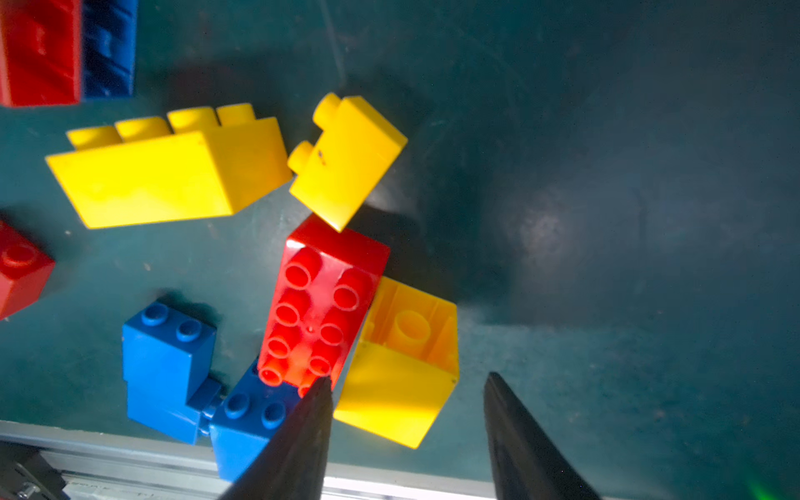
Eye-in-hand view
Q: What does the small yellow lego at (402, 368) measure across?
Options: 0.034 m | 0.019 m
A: 0.034 m
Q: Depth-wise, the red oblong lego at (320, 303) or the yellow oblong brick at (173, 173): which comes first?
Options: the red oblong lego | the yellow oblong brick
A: the yellow oblong brick
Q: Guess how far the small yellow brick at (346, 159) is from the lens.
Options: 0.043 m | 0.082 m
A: 0.082 m
